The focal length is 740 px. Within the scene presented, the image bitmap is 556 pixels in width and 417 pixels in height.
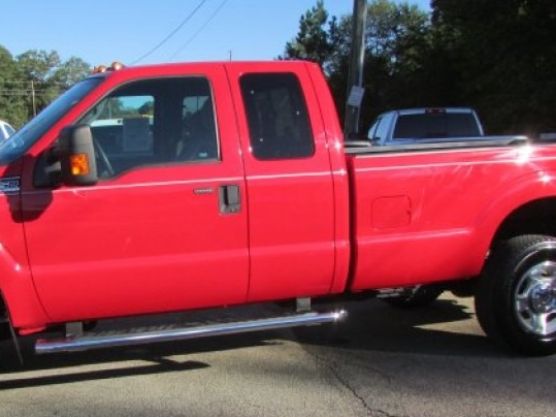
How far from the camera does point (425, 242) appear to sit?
516 centimetres

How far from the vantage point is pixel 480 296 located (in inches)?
213

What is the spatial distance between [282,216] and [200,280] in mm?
656

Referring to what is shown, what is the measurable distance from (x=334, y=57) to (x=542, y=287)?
168 ft

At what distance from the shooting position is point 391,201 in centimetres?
502

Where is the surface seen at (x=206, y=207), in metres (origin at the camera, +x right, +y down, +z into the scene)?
(-0.44, 0.00, 4.52)

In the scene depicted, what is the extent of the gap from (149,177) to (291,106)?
1102 mm

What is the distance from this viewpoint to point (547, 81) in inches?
779

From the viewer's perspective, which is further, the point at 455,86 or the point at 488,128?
the point at 455,86

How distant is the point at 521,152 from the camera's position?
17.6 feet

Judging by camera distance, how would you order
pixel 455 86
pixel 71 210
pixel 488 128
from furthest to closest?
pixel 455 86 → pixel 488 128 → pixel 71 210

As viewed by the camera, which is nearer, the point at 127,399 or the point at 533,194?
the point at 127,399

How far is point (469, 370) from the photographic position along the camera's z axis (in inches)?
205

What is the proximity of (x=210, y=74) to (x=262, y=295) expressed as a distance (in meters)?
1.46

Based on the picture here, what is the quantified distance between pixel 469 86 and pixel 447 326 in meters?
23.1

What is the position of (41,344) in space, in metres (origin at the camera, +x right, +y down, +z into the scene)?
(-1.41, 0.81, 4.26)

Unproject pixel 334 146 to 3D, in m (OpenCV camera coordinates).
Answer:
(0.36, -0.40, 4.89)

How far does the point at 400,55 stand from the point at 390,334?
3802cm

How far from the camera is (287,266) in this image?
478cm

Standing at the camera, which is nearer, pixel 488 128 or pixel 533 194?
pixel 533 194

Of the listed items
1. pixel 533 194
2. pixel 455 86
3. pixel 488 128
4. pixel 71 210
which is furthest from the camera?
pixel 455 86

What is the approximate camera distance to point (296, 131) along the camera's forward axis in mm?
4863

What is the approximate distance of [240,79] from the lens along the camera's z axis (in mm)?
4795
